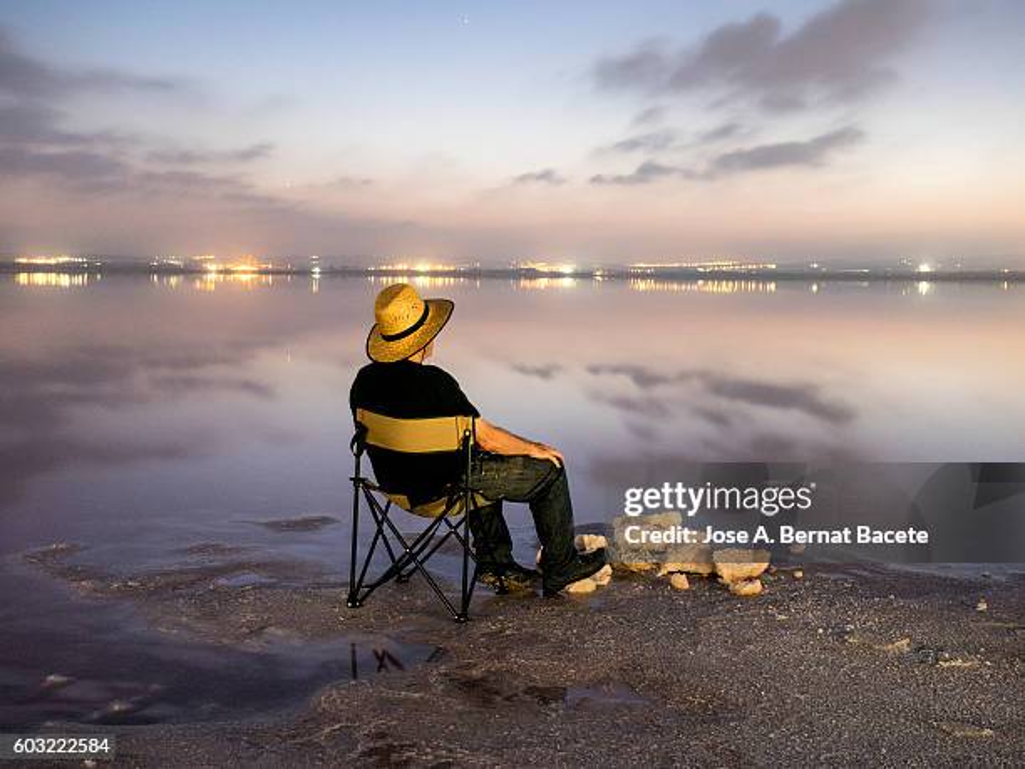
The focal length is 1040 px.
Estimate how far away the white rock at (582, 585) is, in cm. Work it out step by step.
Endpoints: (563, 591), (597, 583)
Real span: about 18.8 cm
Apparent span = sqrt((597 - 563)^2 + (591 - 583)^2) = 35 px
Depth = focal length * real span / apparent span = 1040 * 18.8 / 35 = 558.6 cm
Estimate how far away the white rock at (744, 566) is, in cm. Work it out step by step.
Endpoints: (713, 566), (770, 560)
Real span: about 32.1 cm
Apparent span = sqrt((770 - 713)^2 + (566 - 560)^2) = 57 px
Depth = focal length * real span / apparent span = 1040 * 32.1 / 57 = 585.7 cm
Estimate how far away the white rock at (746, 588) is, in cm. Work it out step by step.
Endpoints: (729, 590), (763, 586)
Real span: about 18.2 cm
Apparent span = sqrt((763 - 729)^2 + (590 - 586)^2) = 34 px
Depth = focal length * real span / apparent span = 1040 * 18.2 / 34 = 556.7 cm
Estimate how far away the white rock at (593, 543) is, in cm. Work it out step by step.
Endpoints: (575, 543), (607, 541)
Real span: about 19.9 cm
Apparent span = sqrt((607 - 575)^2 + (543 - 541)^2) = 32 px
Depth = focal length * real span / apparent span = 1040 * 19.9 / 32 = 646.8 cm
